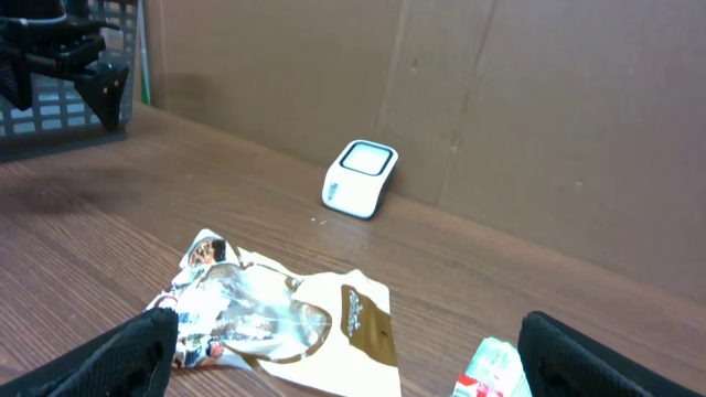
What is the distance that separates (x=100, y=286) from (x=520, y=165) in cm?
57.9

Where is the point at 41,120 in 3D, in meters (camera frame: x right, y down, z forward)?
(-0.478, -0.118, 0.549)

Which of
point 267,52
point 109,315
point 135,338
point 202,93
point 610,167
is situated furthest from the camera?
point 202,93

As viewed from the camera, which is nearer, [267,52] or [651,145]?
[651,145]

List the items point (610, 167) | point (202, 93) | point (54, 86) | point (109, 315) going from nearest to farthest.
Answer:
point (109, 315), point (610, 167), point (54, 86), point (202, 93)

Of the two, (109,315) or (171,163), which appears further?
(171,163)

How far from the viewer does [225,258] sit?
0.366 m

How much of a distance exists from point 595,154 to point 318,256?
0.424 m

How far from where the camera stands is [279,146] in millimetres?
810

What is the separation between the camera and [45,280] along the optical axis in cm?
33.9

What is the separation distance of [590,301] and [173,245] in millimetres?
526

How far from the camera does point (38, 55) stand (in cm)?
36.1

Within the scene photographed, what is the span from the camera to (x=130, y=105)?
0.682 metres

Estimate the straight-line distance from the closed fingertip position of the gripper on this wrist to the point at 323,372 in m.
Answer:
0.214

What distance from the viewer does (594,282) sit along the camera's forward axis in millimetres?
501

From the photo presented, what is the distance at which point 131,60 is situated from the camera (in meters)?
0.649

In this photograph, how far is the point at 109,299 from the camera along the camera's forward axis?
33.2 cm

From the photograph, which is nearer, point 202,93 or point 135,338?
point 135,338

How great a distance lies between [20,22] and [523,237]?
702mm

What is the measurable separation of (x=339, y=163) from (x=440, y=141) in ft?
0.610

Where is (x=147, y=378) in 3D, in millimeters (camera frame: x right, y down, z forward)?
(-48, 43, 83)

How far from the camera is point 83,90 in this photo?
1.246ft

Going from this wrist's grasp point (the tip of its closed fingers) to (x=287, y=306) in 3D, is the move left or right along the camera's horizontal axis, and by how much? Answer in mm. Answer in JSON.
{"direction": "left", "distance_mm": 57}

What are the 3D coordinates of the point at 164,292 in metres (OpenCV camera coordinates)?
(-0.163, 0.085, 0.314)

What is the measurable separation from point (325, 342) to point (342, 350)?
0.015 meters

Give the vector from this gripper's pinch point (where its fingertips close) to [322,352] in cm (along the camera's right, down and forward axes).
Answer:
(-2.2, 9.1, 19.4)

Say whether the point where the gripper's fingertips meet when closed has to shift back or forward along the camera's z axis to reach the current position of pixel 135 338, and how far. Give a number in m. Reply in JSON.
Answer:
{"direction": "back", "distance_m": 0.017}
